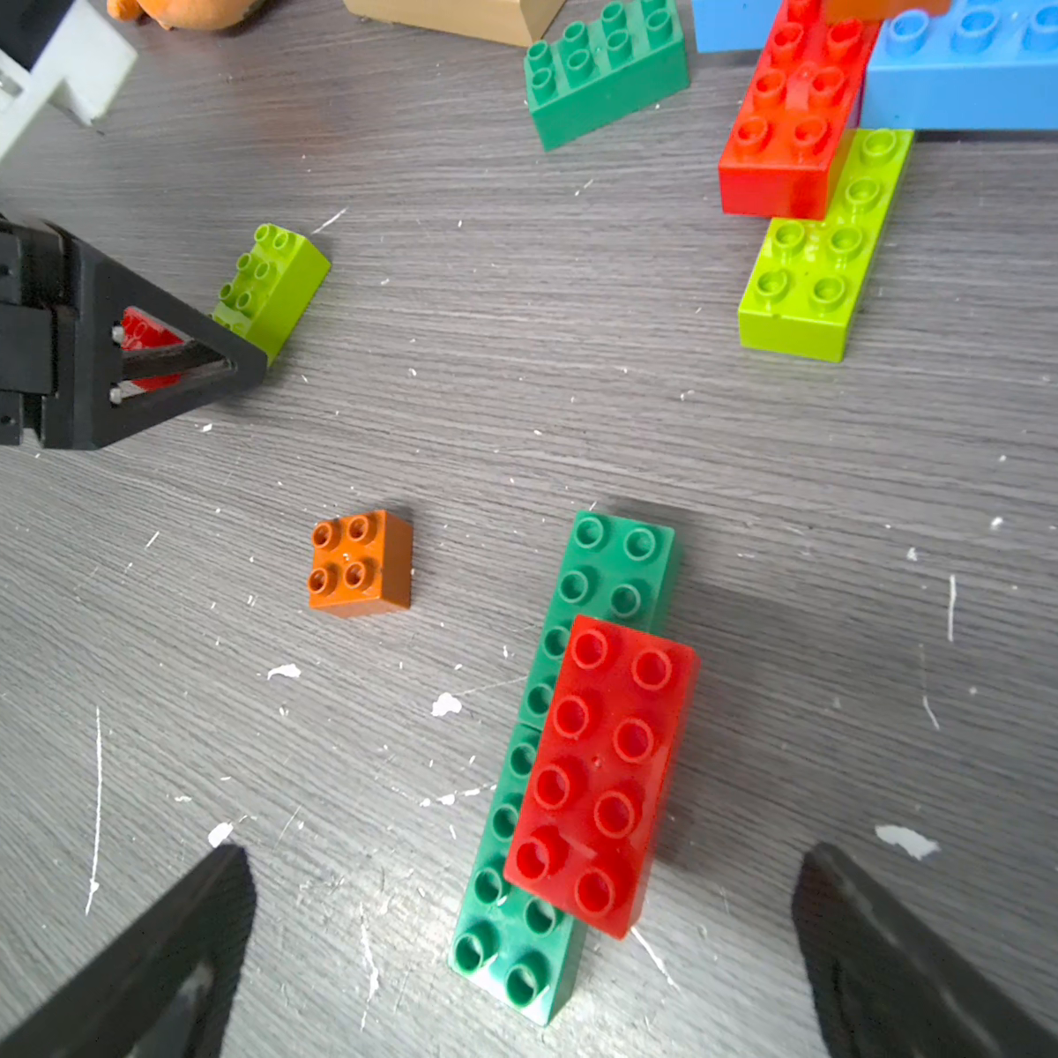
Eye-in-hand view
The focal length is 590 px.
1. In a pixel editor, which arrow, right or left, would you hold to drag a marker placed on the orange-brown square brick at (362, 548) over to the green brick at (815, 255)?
right
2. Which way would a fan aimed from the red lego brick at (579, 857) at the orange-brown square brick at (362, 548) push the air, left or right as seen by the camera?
left
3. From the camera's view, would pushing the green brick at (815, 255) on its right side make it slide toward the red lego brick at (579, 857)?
yes
